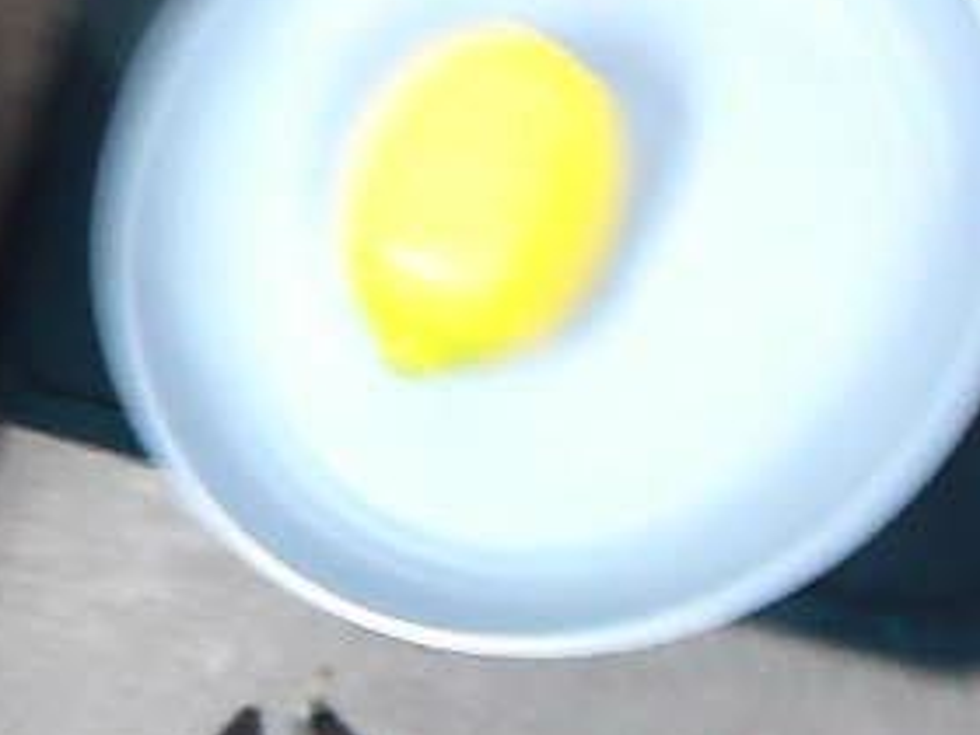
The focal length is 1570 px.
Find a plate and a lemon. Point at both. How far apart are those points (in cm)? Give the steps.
Plate: pixel (782, 358), depth ≈ 33.4 cm
Lemon: pixel (484, 201), depth ≈ 31.2 cm
Difference in the image plane ≈ 7.2 cm
Depth difference = 33.4 - 31.2 = 2.2 cm
Straight-line distance = √(difference in the image plane² + depth difference²) = √(7.2² + 2.2²) = 7.5 cm
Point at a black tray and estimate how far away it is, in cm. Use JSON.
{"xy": [974, 572], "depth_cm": 31.6}
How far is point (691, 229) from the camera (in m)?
0.348
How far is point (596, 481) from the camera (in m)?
0.343
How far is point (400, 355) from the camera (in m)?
0.329
